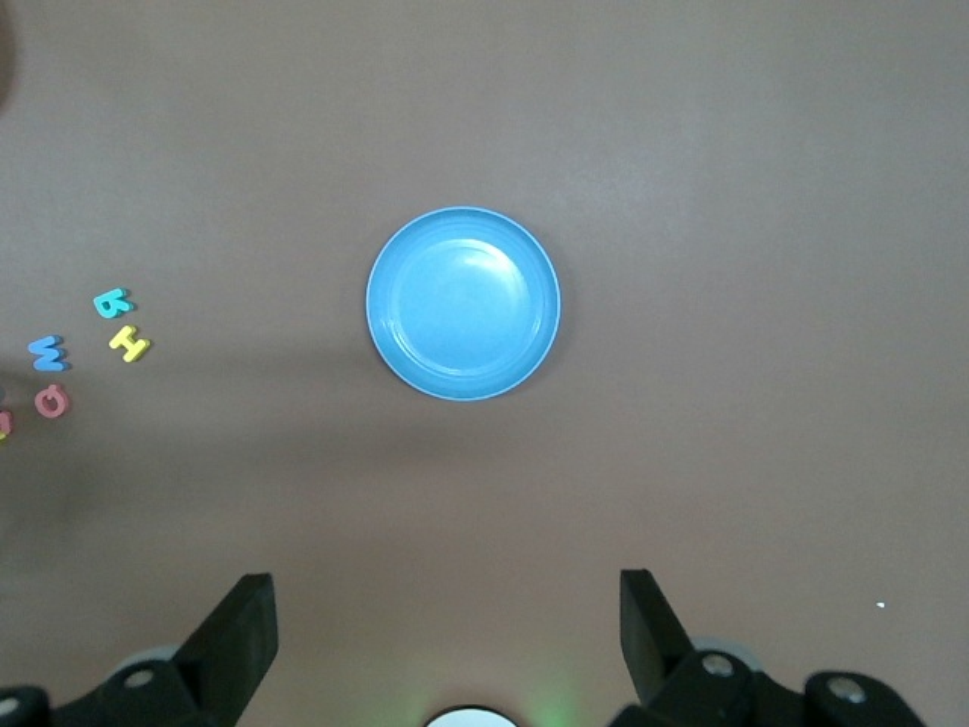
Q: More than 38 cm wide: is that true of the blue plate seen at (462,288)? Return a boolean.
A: False
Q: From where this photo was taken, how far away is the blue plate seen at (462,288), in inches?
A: 24.0 in
